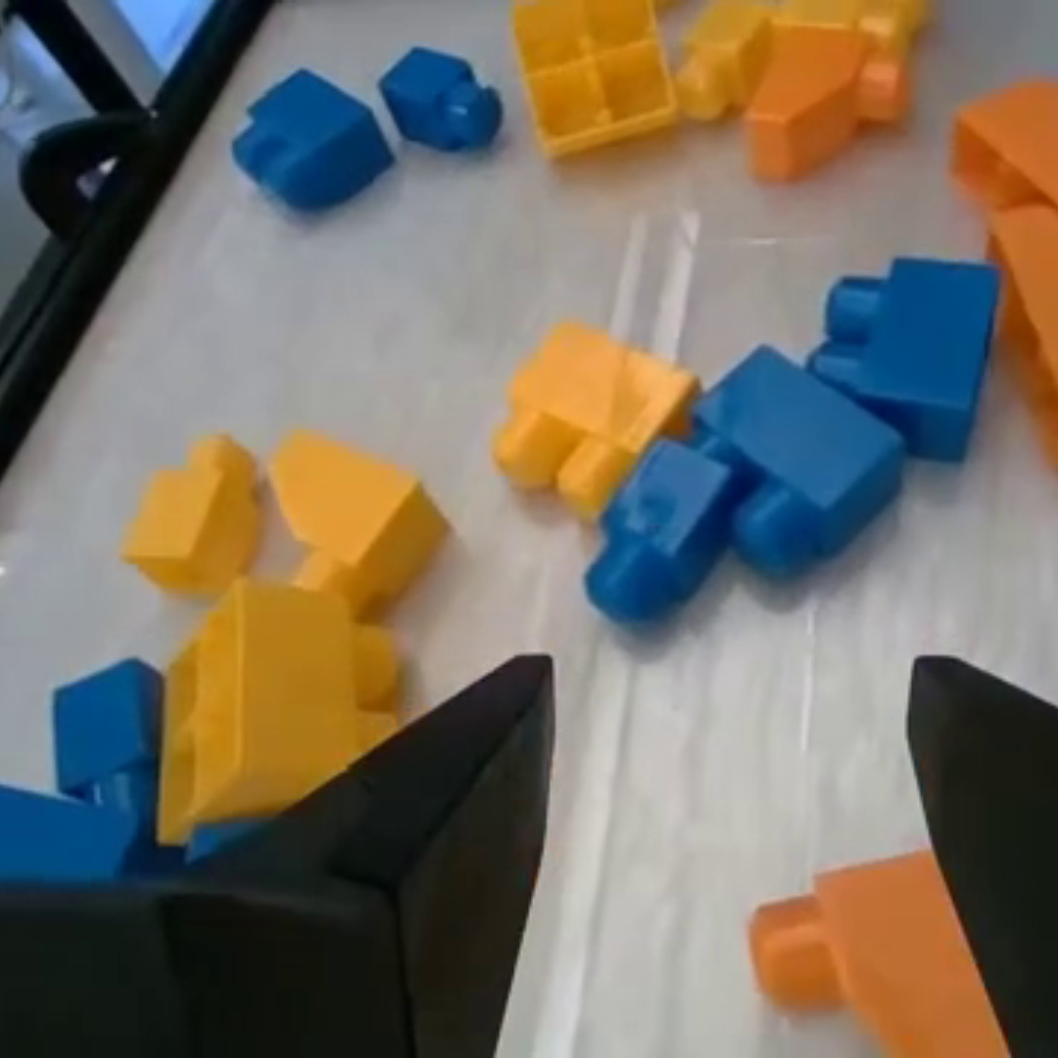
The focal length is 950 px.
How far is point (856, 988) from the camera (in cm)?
23.1
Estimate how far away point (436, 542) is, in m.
0.357
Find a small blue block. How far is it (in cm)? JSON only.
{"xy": [448, 113], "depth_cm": 45.2}
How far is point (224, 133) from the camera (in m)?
0.523
